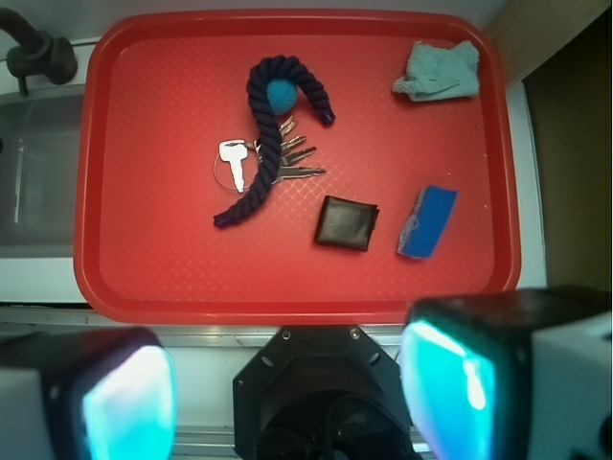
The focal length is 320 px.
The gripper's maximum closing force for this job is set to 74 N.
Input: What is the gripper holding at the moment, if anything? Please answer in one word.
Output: Nothing
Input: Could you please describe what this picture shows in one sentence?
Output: A red tray seen from above holds a dark twisted rope, a blue ball, a bunch of keys, a small dark wallet, a blue sponge and a folded light blue-green cloth, with part of a gripper at the bottom and a sink on the left.
Input: Distance, point 148,40 to the blue cloth at 438,71? (Unit: centimeters) Number only.
Output: 28.9
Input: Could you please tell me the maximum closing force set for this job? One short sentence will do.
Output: The maximum closing force is set to 74 N.
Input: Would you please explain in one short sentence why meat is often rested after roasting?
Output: Resting helps the meat keep its juices when it is carved.
Input: Can you tell how far the blue cloth at 438,71 is from the camera? (Unit: centimeters) Number only.
Output: 29.4
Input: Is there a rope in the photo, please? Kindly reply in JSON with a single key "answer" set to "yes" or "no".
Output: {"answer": "yes"}
